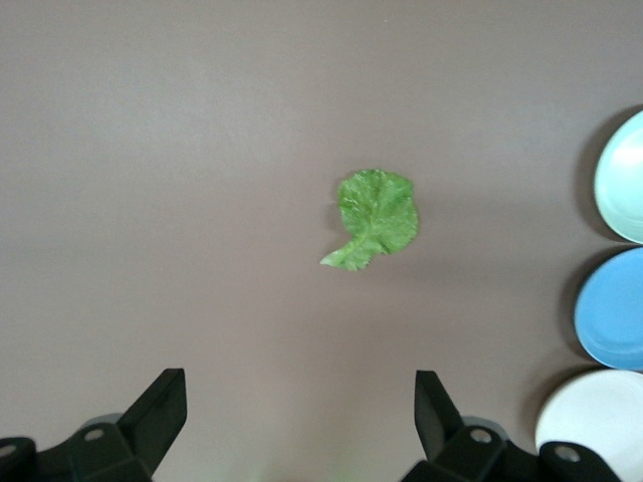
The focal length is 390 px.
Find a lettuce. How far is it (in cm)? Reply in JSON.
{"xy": [378, 218], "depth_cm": 56.3}
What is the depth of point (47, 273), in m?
0.590
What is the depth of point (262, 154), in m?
0.551
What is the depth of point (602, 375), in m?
0.617
